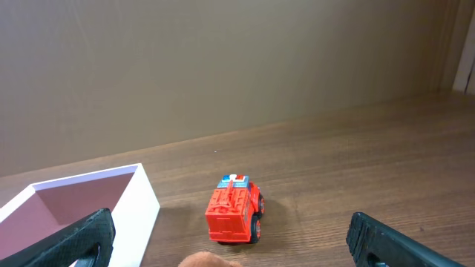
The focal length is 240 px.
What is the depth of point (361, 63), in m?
0.577
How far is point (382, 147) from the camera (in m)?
0.441
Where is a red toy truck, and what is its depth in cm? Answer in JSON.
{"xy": [234, 211], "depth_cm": 27.8}
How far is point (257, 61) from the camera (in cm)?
56.6
